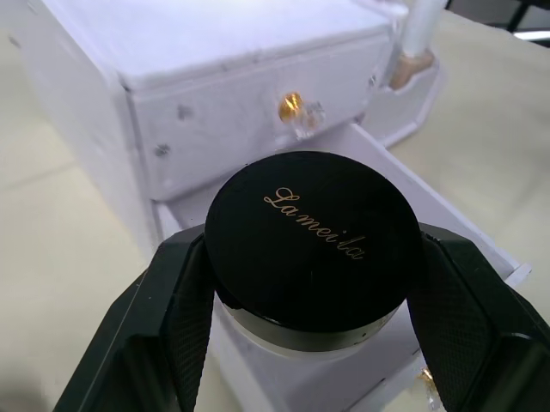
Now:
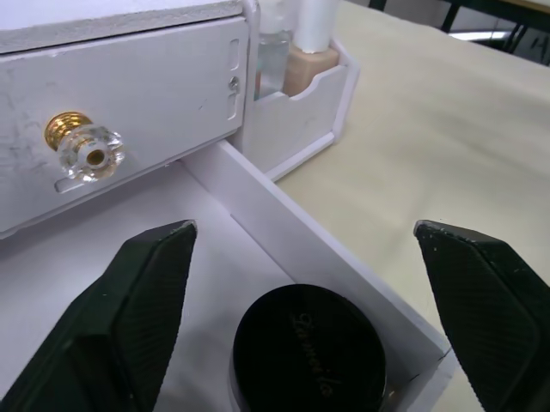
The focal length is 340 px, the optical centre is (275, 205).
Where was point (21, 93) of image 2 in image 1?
[279, 80]
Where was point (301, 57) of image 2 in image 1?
[403, 60]
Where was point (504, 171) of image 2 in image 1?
out of view
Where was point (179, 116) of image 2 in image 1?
[338, 100]
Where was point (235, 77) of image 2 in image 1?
[374, 76]
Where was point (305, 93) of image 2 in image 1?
[404, 89]
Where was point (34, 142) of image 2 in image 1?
[274, 109]
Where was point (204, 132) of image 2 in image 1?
[347, 113]
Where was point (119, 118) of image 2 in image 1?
[313, 99]
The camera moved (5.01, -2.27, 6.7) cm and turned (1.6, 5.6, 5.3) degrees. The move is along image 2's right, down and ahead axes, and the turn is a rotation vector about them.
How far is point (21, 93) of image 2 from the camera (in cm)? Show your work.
Match in image 1: (279, 80)
Lens distortion: small
Corrected for the turn = (279, 80) rotated by (-1.6, -5.6, -5.3) degrees = (235, 92)
Shift in x = 235 - 21 = 214 px
Pixels from centre = 235 - 275 = -40 px
Depth = (focal length * move right - pixels from centre * move ahead) / shift = (340 * 5.01 - (-40) * 6.7) / 214 = (1703.4 - (-268)) / 214 = 1971.4 / 214 = 9.2 cm
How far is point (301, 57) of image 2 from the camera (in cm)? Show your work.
Match in image 1: (403, 60)
Lens distortion: small
Corrected for the turn = (403, 60) rotated by (-1.6, -5.6, -5.3) degrees = (352, 66)
Shift in x = 352 - 301 = 51 px
Pixels from centre = 352 - 275 = 77 px
Depth = (focal length * move right - pixels from centre * move ahead) / shift = (340 * 5.01 - 77 * 6.7) / 51 = (1703.4 - 515.9) / 51 = 1187.5 / 51 = 23.3 cm
